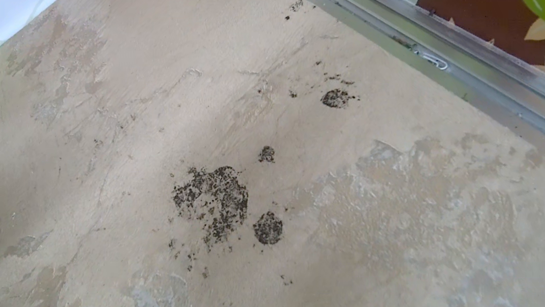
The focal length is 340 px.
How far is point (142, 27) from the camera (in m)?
0.332
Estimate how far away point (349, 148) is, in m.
0.216
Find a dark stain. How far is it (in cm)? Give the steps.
Location: (210, 198)
Opposite edges: (190, 219), (237, 179)
Span in pixels = sqrt((237 - 190)**2 + (219 - 179)**2) = 62 px
Actual span ~ 4.0 cm
Distance from the camera = focal length * actual span / span in pixels = 340 * 4.0 / 62 = 21.9 cm
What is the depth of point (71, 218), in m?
0.259
